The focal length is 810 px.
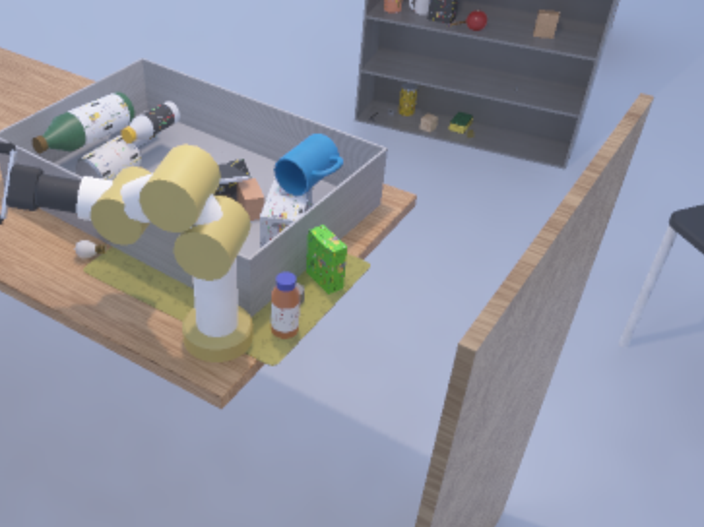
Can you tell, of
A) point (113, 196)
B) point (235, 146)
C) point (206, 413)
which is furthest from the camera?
point (206, 413)

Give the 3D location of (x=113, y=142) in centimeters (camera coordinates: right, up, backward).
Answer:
(-45.4, 23.3, -152.3)

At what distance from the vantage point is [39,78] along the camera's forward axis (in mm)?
1872

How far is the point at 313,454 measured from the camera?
206.5 cm

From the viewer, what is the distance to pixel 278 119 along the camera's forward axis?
1581 millimetres

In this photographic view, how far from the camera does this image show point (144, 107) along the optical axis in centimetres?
176.5

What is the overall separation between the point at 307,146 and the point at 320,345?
3.502ft

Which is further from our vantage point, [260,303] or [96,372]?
[96,372]

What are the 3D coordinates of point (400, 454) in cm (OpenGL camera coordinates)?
(12.6, -49.5, -209.1)

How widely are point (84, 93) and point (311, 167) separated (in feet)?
1.76

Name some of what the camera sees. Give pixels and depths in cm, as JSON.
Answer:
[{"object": "mug", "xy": [311, 159], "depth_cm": 139.1}, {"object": "bottle", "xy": [86, 124], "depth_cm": 148.9}]

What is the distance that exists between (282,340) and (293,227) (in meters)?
0.18

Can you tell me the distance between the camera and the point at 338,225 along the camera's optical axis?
1.43 metres

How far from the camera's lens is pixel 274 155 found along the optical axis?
1636mm

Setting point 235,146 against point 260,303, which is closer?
point 260,303

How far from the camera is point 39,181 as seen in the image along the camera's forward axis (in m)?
1.16

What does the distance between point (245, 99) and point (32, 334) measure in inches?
45.74

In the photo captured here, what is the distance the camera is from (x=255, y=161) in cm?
163.8
